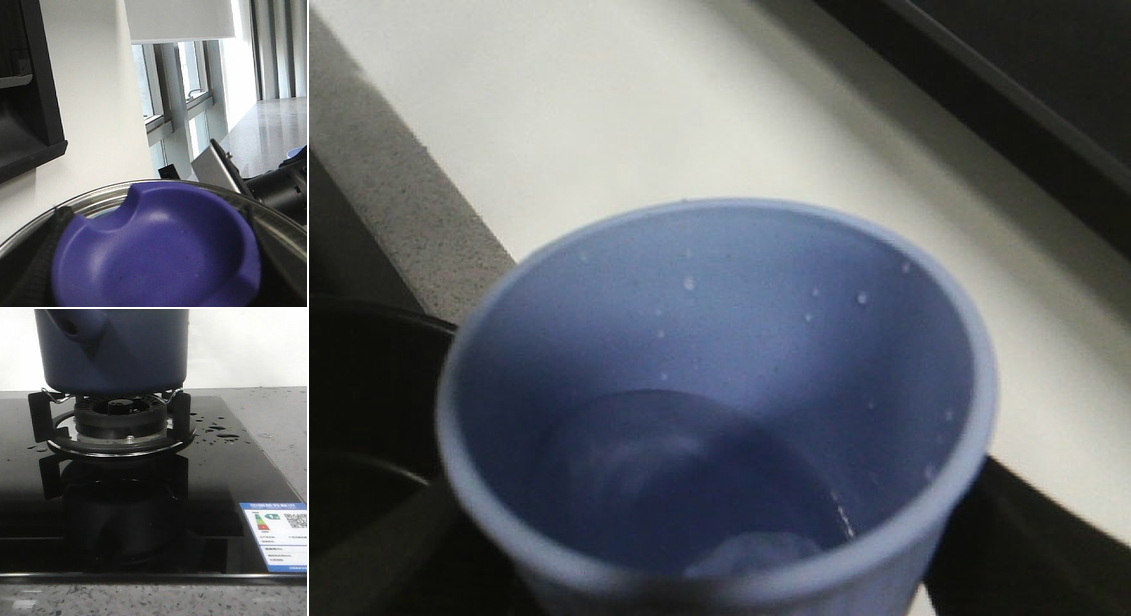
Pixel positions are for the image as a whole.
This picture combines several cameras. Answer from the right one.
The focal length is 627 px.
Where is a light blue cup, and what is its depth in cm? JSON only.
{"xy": [721, 320], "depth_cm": 13.3}
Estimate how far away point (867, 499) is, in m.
0.09
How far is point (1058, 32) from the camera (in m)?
0.27
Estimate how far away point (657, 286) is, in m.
0.13
